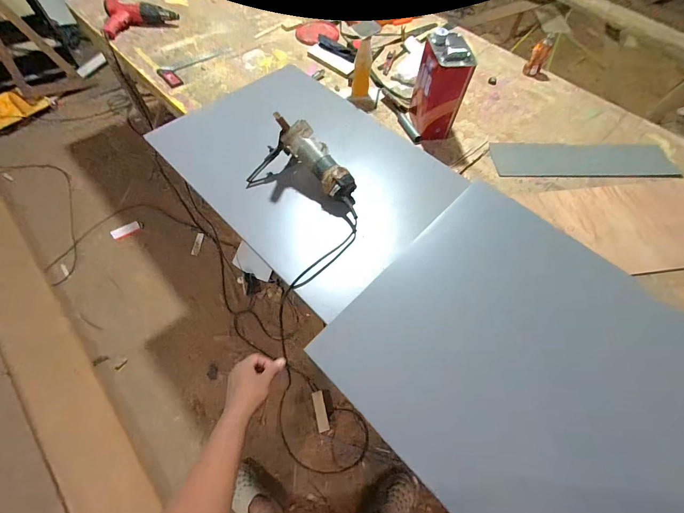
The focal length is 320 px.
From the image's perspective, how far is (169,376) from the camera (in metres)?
1.47

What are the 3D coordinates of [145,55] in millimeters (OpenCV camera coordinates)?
(-756, -773, 1215)

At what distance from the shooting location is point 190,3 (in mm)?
1438

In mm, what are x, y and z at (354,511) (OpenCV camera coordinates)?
(47, 991, 1226)

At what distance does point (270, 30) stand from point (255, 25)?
0.08m

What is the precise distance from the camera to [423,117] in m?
1.01

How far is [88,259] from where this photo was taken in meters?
1.72

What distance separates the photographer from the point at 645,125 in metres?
1.14

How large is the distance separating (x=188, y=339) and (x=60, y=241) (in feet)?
3.37

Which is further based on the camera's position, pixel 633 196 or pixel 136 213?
pixel 136 213

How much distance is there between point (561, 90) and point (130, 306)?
91.12 inches

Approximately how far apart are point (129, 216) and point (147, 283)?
0.40 metres

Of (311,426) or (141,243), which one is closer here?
(311,426)

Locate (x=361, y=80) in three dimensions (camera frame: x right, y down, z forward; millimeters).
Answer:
(68, -617, 1109)

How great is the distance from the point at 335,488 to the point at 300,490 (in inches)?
5.43

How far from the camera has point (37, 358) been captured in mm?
1420

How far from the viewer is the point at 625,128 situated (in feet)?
3.76

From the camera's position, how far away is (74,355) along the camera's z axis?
4.688ft

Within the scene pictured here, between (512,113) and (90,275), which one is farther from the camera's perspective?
(90,275)

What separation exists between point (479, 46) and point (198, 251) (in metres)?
1.72

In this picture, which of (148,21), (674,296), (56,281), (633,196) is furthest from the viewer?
(56,281)

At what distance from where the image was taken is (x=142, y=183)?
1.87m

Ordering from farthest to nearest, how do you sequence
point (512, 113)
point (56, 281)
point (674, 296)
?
1. point (56, 281)
2. point (512, 113)
3. point (674, 296)
